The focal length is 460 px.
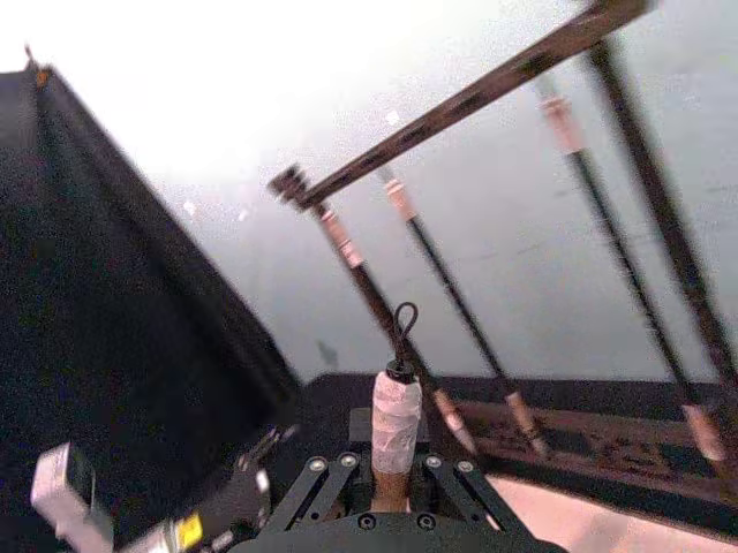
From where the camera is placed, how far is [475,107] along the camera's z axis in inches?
9.42

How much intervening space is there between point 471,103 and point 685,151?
20.2 centimetres

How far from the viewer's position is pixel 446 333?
25.10 inches

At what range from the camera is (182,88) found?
710 millimetres

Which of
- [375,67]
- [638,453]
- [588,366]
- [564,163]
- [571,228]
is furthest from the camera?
[588,366]

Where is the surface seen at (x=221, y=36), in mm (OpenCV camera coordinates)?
(-187, -313, 585)

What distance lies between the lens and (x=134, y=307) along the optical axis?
3.145 feet

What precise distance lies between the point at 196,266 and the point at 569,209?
82.8 centimetres

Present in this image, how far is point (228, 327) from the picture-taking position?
1.032 metres

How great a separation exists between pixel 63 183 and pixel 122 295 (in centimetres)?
25.6

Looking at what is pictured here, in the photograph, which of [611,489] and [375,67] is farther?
[375,67]

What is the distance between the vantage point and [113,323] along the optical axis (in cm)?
93.3

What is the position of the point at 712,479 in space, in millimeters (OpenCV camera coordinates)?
(214, 126, 279)

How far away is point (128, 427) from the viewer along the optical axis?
0.920 meters

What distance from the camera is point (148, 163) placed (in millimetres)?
950

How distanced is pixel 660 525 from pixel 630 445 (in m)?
0.084

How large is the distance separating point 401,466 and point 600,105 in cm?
33.5

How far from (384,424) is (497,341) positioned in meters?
0.485

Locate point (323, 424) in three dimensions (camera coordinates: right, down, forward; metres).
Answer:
(-0.075, 0.257, 0.788)

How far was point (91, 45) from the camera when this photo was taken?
0.816 m

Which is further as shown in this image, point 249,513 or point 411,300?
point 411,300

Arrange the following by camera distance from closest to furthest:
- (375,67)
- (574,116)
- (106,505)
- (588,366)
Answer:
(574,116), (375,67), (588,366), (106,505)

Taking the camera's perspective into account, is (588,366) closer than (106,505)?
Yes
